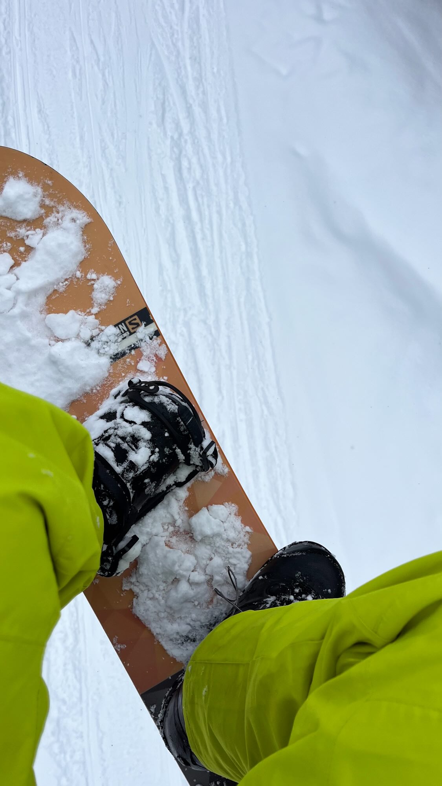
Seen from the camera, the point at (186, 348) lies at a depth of 89.1 centimeters.
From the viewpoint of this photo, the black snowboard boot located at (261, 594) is 66.6 centimeters away.
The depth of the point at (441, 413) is 91.7 centimeters.
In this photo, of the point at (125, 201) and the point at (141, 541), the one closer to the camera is the point at (141, 541).
